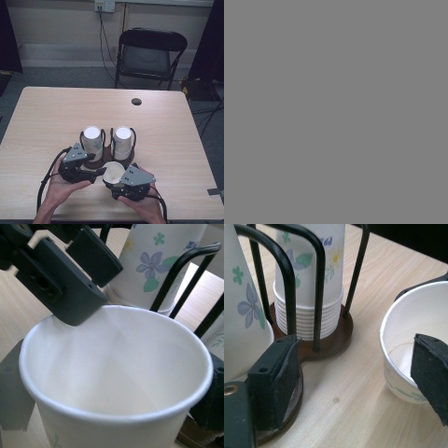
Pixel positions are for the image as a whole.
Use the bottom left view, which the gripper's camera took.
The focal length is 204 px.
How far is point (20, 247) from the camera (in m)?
0.08
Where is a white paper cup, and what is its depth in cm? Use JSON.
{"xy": [119, 359], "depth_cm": 10.3}
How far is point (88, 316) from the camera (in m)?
0.10
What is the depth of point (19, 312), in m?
0.25
